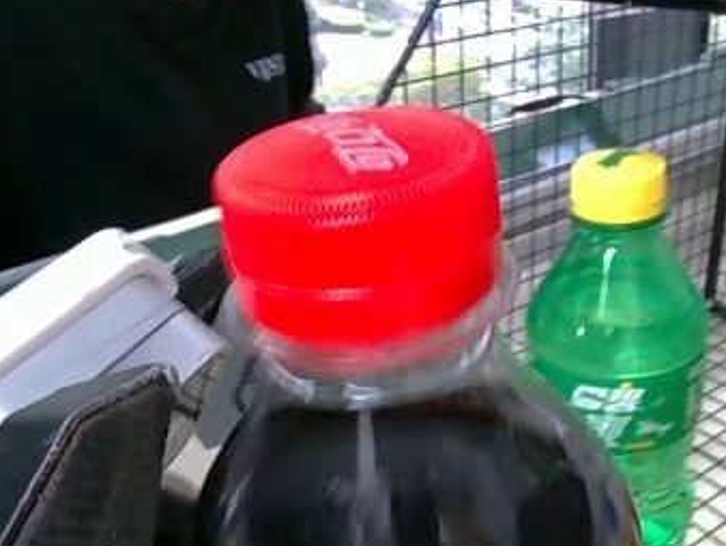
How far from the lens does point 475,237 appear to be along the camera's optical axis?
8.6 centimetres

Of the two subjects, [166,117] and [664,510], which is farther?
[166,117]

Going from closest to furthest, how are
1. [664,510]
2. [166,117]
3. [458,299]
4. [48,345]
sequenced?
[458,299] → [48,345] → [664,510] → [166,117]

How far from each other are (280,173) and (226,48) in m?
0.78

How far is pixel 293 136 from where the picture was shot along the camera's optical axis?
3.73 inches

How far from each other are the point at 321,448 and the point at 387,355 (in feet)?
0.05

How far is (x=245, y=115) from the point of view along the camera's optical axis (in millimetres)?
860

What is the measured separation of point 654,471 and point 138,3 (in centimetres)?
62.7

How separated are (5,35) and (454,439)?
2.272ft

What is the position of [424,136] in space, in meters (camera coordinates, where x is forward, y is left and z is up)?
(0.090, -0.006, 0.014)

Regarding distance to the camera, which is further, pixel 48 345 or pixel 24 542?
pixel 48 345

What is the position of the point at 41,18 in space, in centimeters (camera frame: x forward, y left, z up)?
(70.4, 25.5, 20.1)

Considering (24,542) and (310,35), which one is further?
(310,35)

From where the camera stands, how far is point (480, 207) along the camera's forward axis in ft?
0.28

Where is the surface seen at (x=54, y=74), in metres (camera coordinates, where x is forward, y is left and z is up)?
(0.719, 0.251, 0.161)

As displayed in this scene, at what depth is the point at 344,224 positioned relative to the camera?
8.0cm

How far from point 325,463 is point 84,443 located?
0.03 metres

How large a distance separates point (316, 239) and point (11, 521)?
3.6 cm

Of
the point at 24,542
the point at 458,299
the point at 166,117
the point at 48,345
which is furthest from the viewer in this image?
the point at 166,117

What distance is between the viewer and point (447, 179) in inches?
3.23

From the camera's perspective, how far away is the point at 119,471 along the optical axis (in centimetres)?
8.2

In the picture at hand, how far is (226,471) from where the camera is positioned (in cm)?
11.3

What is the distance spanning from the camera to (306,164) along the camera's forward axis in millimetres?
87
